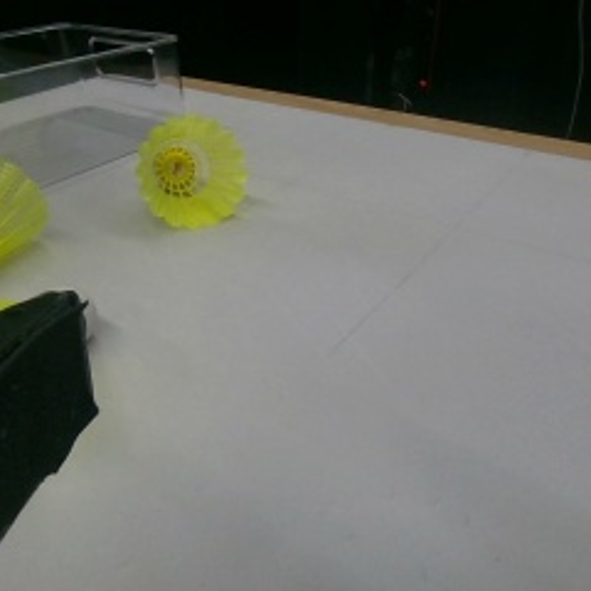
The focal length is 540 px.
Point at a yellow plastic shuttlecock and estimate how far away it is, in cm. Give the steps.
Pixel: (190, 168)
Opposite edges: (180, 116), (202, 224)
Span in pixels = √((202 − 180)² + (224 − 116)²) = 110 px
Actual span ≈ 6.2 cm
Distance from the camera = focal length × actual span ÷ span in pixels = 540 × 6.2 ÷ 110 = 30.4 cm
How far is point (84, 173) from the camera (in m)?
0.386
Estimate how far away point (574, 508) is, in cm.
16.4
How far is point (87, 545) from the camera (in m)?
0.156
